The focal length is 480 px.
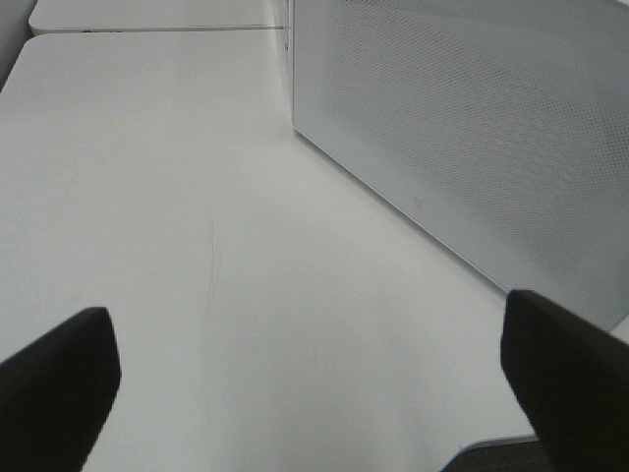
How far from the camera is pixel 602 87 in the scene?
0.262m

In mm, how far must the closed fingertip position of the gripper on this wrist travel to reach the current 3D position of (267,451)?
241

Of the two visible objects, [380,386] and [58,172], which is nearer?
[380,386]

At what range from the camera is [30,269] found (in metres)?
0.409

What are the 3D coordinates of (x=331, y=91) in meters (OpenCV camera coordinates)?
(0.018, -0.114, 0.452)

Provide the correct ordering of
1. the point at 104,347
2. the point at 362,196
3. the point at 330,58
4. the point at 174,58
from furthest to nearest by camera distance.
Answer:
1. the point at 174,58
2. the point at 362,196
3. the point at 330,58
4. the point at 104,347

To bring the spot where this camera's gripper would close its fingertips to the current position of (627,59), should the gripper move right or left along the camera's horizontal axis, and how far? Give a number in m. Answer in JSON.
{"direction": "right", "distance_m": 0.158}

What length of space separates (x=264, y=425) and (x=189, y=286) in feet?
0.427

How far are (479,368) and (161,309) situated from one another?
0.251 metres

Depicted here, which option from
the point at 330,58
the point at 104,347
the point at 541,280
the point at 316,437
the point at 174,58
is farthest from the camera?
the point at 174,58

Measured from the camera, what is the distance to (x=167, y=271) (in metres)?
0.413

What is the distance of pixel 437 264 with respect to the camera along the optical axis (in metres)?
0.430

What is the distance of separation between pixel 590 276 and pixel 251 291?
9.84 inches

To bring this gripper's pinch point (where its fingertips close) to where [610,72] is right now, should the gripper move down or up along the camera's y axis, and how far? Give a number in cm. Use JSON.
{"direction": "up", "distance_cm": 10.6}

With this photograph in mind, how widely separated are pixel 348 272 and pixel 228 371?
12.9 cm

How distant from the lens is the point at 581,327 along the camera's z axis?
0.319 ft

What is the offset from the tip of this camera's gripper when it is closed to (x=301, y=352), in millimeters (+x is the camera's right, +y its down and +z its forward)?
(-9, 74, 250)

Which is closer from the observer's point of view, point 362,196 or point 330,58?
point 330,58

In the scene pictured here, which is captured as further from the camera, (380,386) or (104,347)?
(380,386)

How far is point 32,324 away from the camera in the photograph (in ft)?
1.236

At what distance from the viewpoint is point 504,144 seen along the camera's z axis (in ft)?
1.081

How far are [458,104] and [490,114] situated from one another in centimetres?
2.6

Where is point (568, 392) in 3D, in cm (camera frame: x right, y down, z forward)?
(5.0, 3.5, 9.6)

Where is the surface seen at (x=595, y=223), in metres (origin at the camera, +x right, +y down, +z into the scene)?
(0.176, 0.006, 0.305)

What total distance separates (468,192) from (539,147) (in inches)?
3.02

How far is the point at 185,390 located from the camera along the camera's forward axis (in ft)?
1.144

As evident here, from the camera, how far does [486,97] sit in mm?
323
